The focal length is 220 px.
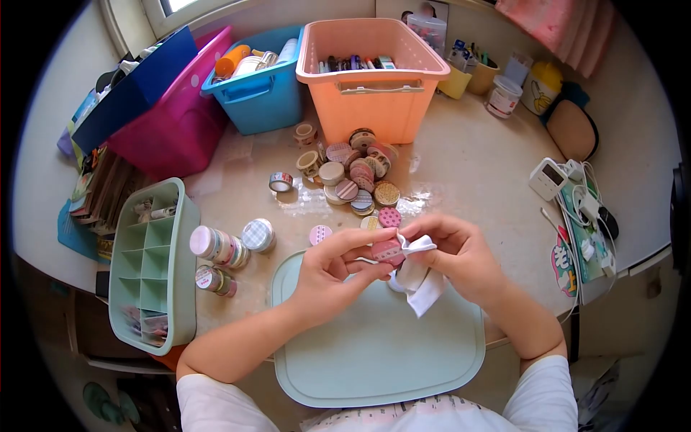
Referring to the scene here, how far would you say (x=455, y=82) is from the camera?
0.43 meters

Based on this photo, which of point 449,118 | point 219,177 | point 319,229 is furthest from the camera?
point 449,118

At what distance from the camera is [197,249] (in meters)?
0.24

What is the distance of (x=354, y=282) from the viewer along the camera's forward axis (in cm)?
21.6

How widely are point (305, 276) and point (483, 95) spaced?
0.64m

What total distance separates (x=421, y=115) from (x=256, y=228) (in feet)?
1.02

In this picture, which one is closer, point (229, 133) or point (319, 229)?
point (319, 229)

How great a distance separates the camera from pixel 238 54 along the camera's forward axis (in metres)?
0.32

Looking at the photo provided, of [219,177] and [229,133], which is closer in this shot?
[219,177]

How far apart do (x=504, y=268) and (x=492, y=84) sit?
18.50 inches

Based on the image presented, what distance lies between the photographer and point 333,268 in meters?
0.24

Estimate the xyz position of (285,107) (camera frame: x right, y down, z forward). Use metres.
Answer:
(-0.126, -0.211, 0.369)

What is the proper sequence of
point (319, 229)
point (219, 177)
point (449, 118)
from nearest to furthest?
1. point (319, 229)
2. point (219, 177)
3. point (449, 118)

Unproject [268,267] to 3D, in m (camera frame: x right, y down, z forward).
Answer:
(-0.127, 0.074, 0.314)

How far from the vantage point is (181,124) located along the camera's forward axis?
0.28 metres

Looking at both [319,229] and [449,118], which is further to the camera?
[449,118]

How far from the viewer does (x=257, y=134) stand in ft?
1.41

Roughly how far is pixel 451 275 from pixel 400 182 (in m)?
0.21

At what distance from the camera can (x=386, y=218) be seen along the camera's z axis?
33.0 cm

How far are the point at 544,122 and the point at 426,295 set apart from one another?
0.71 metres

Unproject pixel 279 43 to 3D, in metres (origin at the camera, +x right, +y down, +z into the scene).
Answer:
(-0.168, -0.408, 0.376)

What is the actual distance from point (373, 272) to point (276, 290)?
0.16 m

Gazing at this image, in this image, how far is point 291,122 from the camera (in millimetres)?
414
